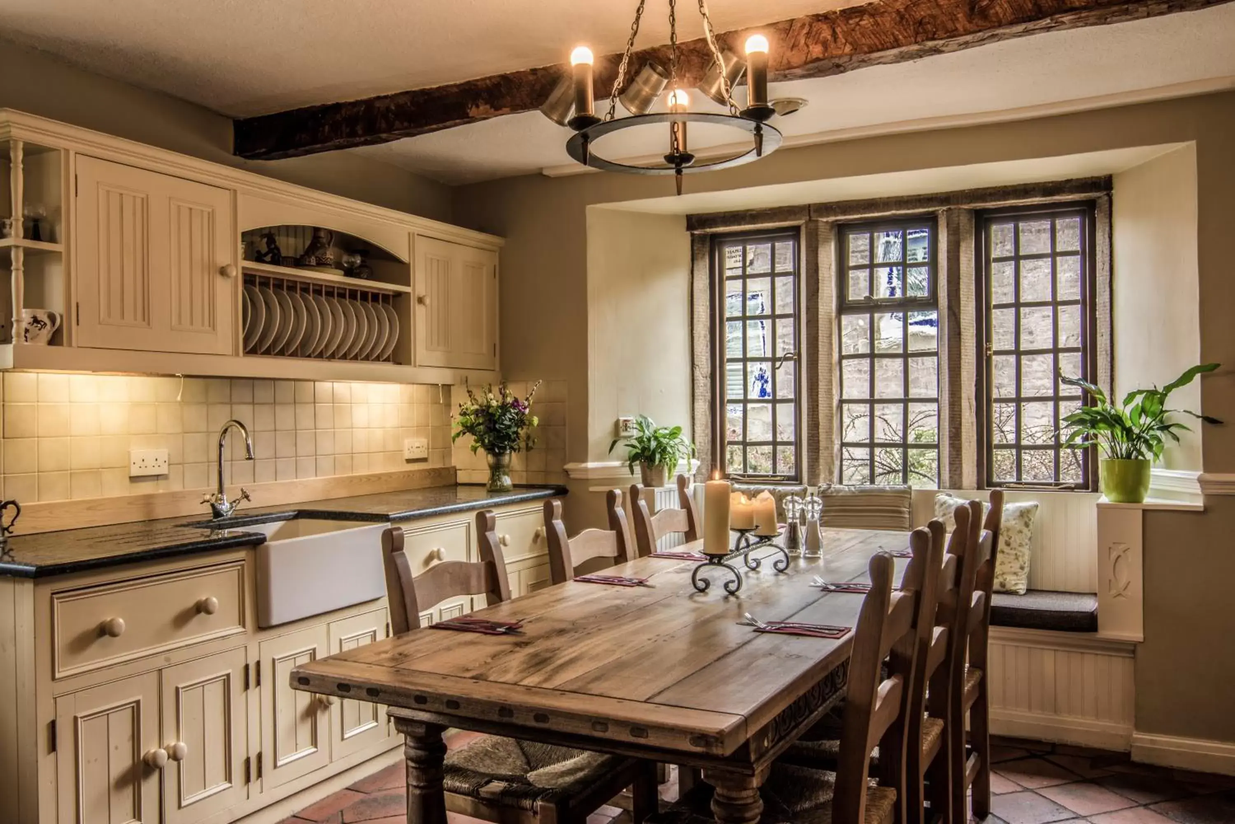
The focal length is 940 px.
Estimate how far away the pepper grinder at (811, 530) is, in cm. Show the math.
Edge pixels: (813, 495), (813, 557)
True span ≈ 20.3 cm
Apparent span = 557 − 495 = 62 px
Distance from the camera = focal length × true span / apparent span = 940 × 20.3 / 62 = 307.8 cm
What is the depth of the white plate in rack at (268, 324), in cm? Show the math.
Edge pixels: (266, 287), (263, 353)
True span ≈ 25.1 cm
Apparent span = √((266 − 263)² + (353 − 287)²) = 66 px
Distance from the camera = focal length × true span / apparent span = 940 × 25.1 / 66 = 357.5 cm
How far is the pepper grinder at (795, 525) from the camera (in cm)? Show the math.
Edge pixels: (793, 495), (793, 556)
True span ≈ 20.3 cm
Apparent span = 556 − 495 = 61 px
Distance from the camera = focal length × true span / apparent span = 940 × 20.3 / 61 = 312.8 cm
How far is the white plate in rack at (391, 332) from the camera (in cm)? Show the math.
Edge pixels: (383, 303), (383, 360)
True span ≈ 25.7 cm
Apparent span = 360 − 303 = 57 px
Distance from the camera = focal length × true span / apparent span = 940 × 25.7 / 57 = 423.8 cm
